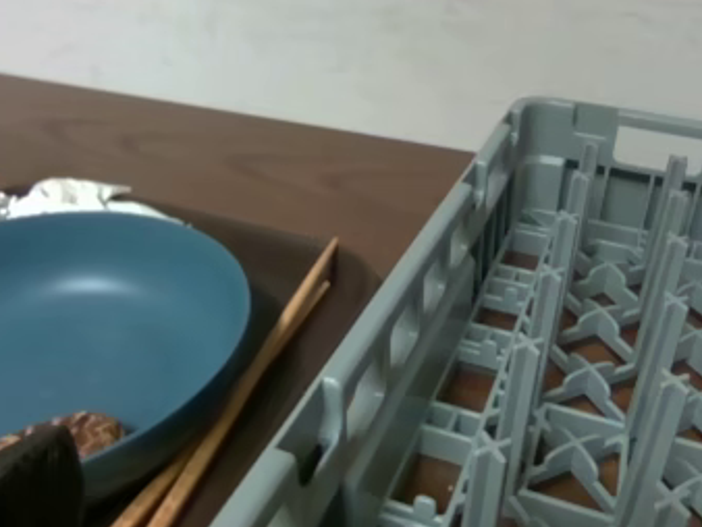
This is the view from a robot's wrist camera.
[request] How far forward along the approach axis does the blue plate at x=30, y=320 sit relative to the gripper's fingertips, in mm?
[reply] 241 millimetres
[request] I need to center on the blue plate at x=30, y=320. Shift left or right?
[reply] Left
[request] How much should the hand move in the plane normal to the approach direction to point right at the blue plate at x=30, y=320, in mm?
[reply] 222 millimetres to the left and 124 millimetres down
